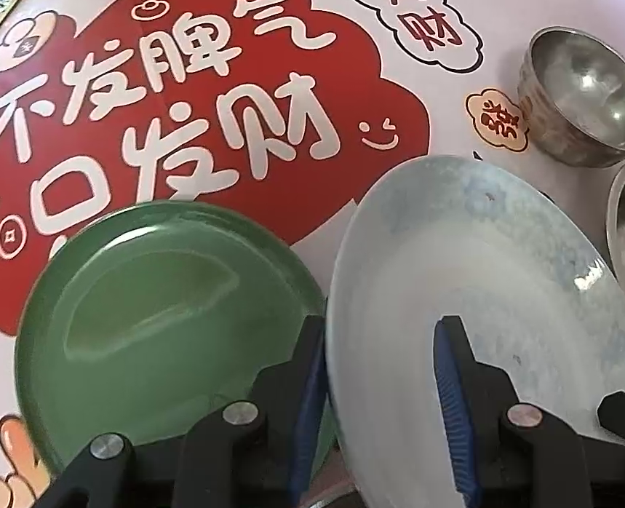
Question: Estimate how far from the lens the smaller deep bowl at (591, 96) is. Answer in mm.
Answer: 266 mm

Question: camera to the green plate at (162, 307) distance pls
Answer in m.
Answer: 0.228 m

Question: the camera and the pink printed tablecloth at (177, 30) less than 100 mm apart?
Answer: no

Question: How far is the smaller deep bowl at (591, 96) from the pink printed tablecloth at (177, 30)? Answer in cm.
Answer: 32.2 cm

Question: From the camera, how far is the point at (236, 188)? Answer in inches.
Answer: 10.4 in

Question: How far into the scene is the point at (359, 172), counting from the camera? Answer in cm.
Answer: 27.1 cm

